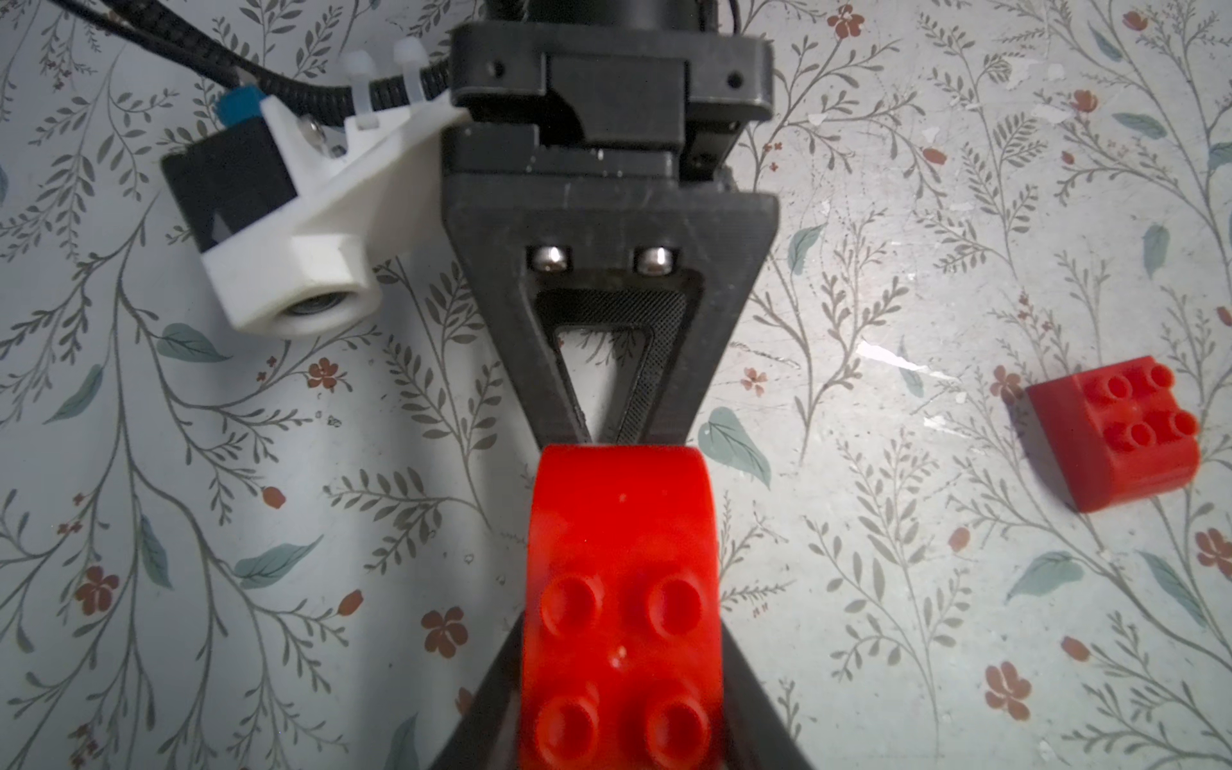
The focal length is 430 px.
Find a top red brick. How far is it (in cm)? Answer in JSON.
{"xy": [621, 599], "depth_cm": 7.0}
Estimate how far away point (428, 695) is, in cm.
15.4
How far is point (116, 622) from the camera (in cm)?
16.0
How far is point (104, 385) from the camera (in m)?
0.179
